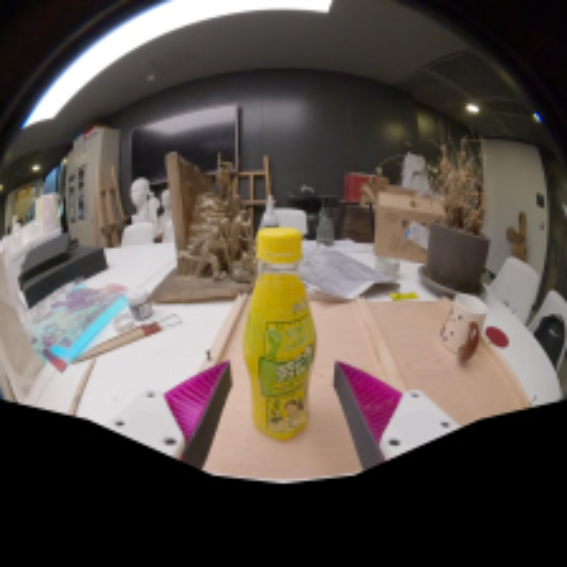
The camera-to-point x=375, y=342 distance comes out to 0.35 m.
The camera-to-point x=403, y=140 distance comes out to 2.06 m.
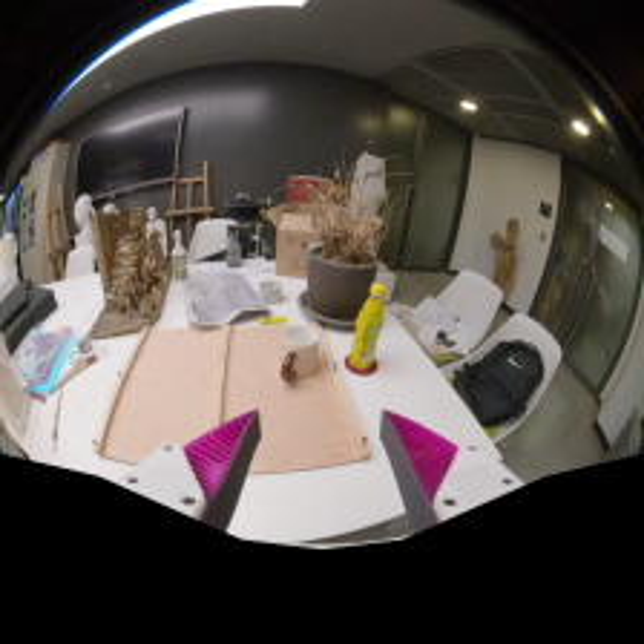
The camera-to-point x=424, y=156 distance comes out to 2.70 m.
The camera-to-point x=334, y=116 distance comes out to 2.07 m.
